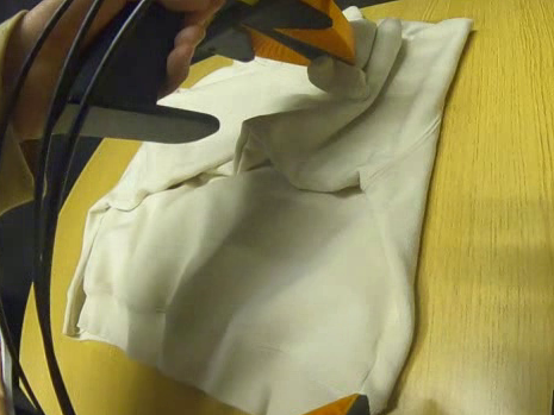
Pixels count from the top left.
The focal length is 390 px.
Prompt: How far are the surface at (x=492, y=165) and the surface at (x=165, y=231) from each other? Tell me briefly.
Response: They're about 28.7 centimetres apart.

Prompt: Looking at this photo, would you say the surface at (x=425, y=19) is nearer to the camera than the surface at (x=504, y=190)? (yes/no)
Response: no

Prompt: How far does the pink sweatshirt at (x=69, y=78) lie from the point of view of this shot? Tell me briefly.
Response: I can't answer that: there isn't a pink sweatshirt in the photo.

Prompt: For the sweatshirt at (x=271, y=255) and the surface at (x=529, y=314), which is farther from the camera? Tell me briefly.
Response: the sweatshirt at (x=271, y=255)

